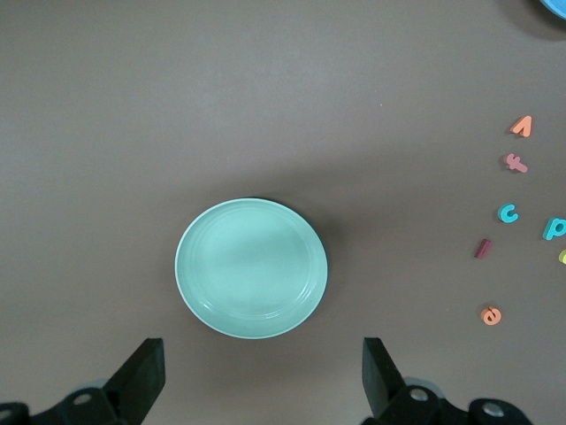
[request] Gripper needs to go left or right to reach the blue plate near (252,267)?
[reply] For the blue plate near (252,267), it's left.
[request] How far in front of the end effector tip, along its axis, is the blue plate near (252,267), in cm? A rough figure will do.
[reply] 30 centimeters.
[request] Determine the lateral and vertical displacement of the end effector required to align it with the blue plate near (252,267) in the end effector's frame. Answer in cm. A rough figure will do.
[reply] Go 4 centimeters to the left and 3 centimeters down.
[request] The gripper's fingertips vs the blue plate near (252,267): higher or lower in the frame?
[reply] The gripper's fingertips are lower in the frame.
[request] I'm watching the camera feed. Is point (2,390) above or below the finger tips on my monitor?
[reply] Point (2,390) appears below the finger tips in the image.
